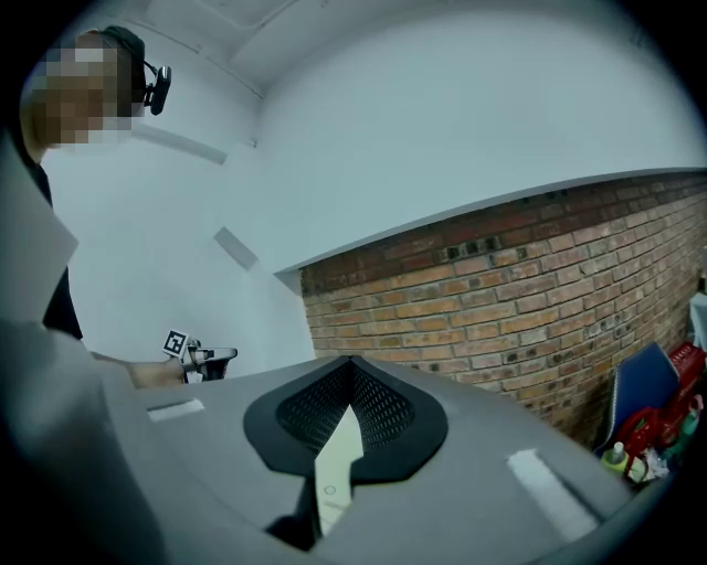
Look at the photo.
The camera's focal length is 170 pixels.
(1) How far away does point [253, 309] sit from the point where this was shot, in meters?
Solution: 0.737 meters, roughly.
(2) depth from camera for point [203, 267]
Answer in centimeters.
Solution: The depth is 59.7 centimeters.
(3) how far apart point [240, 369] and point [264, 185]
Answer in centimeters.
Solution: roughly 92.5 centimeters
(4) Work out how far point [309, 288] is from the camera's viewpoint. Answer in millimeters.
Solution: It's roughly 840 millimeters from the lens.
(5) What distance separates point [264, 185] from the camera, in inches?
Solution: Roughly 30.2 inches.
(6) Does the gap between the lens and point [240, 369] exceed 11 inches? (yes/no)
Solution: yes
